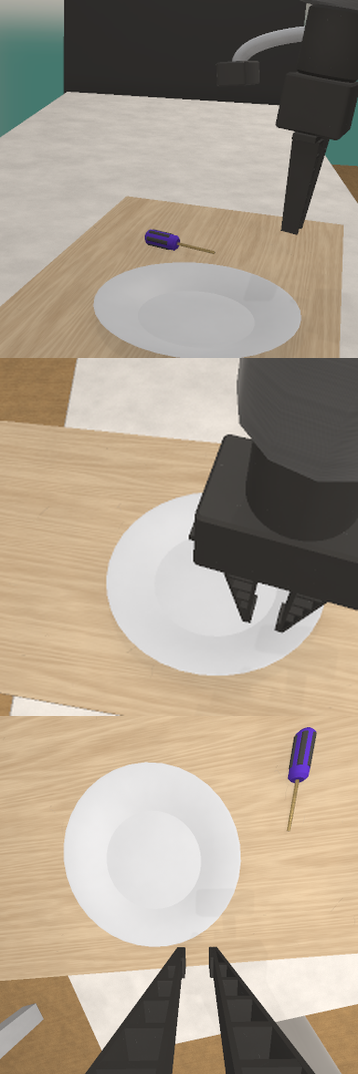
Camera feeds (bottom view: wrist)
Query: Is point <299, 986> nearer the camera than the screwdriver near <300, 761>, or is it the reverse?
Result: I'd say the screwdriver near <300, 761>.
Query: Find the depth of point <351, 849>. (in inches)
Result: I'd say 7.3 inches.
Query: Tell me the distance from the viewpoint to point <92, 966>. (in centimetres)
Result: I'd say 26.4 centimetres.
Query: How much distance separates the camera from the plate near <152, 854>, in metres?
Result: It's 0.222 metres away.
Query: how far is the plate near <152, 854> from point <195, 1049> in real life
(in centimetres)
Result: I get 165.5 centimetres.
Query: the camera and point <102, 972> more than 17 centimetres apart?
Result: Yep.
